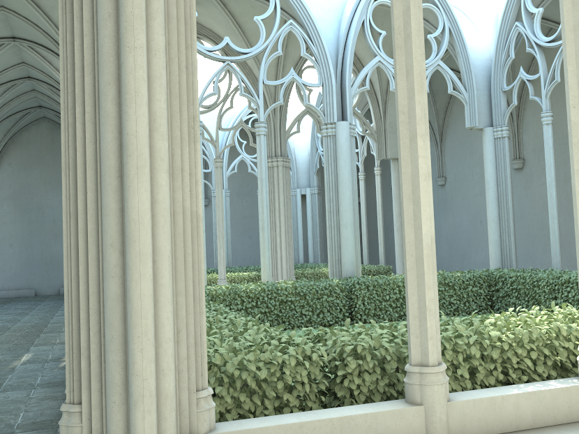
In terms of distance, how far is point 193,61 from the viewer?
336 cm

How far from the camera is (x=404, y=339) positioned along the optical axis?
4.06m

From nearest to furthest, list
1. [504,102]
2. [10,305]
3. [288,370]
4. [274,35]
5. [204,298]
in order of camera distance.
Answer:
[204,298] → [288,370] → [274,35] → [504,102] → [10,305]

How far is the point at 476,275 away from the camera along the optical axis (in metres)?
12.3

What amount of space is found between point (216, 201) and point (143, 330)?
1378 centimetres

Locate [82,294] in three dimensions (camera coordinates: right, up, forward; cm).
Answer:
(-102, -38, 307)

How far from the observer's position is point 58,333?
12766 mm

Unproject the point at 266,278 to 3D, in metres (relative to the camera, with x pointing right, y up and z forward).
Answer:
(-0.45, -1.19, 12.08)

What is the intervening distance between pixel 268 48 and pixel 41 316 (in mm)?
9884

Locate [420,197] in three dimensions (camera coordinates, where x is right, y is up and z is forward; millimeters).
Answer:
(780, 118, 3658)

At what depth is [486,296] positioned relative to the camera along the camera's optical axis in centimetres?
1238

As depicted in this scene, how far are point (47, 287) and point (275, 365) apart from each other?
83.8 ft

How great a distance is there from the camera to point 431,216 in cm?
373

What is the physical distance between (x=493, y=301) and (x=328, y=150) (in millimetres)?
4571

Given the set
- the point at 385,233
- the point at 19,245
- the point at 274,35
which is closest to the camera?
the point at 274,35

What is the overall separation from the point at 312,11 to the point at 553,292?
7.69m

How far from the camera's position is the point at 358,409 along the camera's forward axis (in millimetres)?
3541

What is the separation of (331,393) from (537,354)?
1470 millimetres

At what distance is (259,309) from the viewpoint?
1105cm

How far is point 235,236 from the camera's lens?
2958 centimetres

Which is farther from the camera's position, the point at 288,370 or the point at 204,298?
the point at 288,370

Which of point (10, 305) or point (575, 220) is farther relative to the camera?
point (10, 305)

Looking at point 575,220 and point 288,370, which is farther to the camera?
point 575,220
